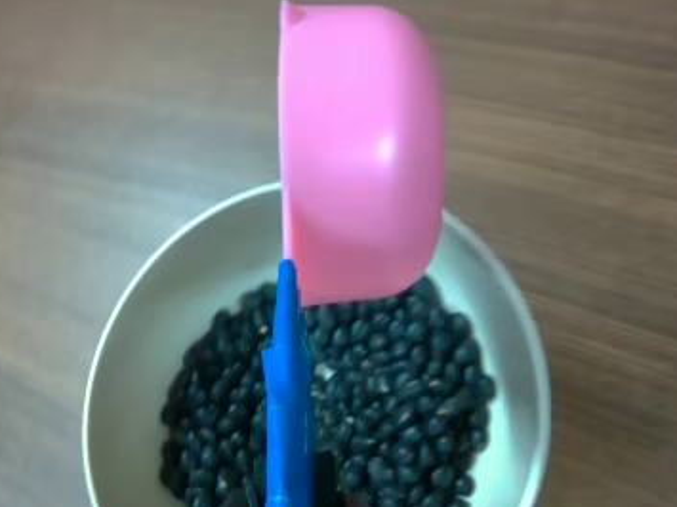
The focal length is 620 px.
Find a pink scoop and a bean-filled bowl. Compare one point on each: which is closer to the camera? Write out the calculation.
Pink scoop: pixel (359, 90), depth ≈ 12.8 cm
Bean-filled bowl: pixel (431, 399), depth ≈ 24.2 cm
Compare the depths: 12.8 < 24.2
Closer: pink scoop
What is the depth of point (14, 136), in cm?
45.6
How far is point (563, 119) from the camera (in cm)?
31.8
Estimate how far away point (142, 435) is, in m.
0.259
